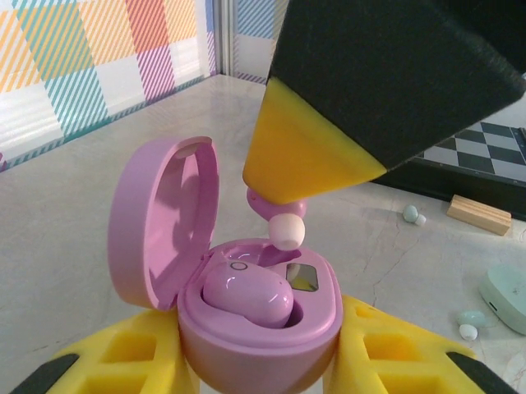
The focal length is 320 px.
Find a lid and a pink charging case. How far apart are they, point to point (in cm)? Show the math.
Lid: at (163, 213), depth ≈ 8.8 cm
Pink charging case: at (161, 258), depth ≈ 8.5 cm
Gap in the image plane ≈ 1.2 cm
Depth gap = 8.8 - 8.5 = 0.3 cm
Straight-line distance = sqrt(gap in the image plane^2 + depth gap^2) = sqrt(1.2^2 + 0.3^2) = 1.2 cm
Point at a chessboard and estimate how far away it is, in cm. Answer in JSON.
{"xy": [488, 151], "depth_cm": 41.6}
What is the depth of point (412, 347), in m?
0.064
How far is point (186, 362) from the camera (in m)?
0.070
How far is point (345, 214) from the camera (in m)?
0.370
